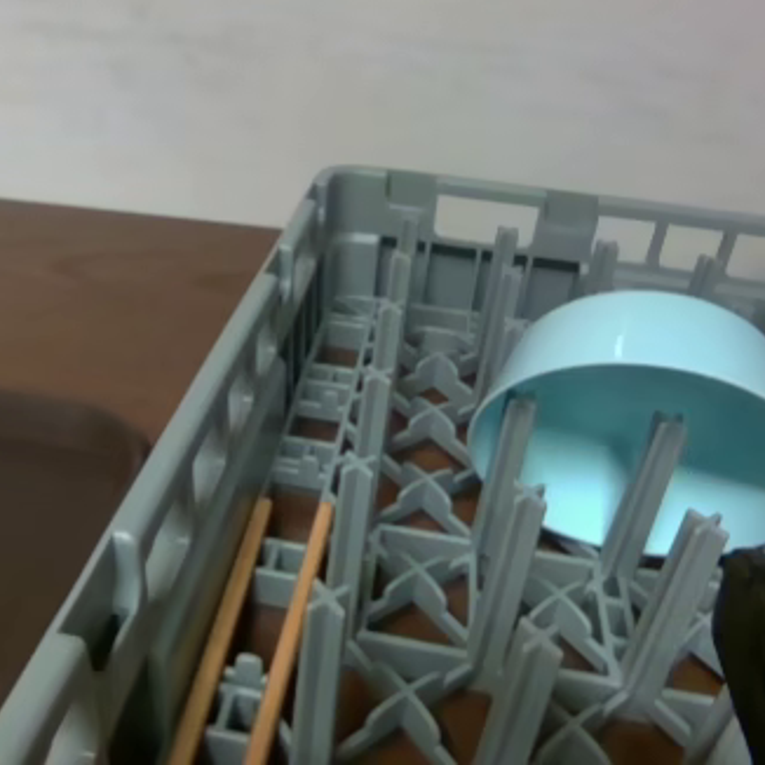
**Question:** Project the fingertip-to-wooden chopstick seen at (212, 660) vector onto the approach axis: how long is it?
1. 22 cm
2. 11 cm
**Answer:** 2. 11 cm

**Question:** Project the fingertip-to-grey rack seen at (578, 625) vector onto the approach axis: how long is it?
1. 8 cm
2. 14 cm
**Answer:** 2. 14 cm

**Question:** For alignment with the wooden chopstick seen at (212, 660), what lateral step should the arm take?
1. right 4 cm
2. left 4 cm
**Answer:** 2. left 4 cm

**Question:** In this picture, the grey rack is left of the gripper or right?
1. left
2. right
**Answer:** 2. right

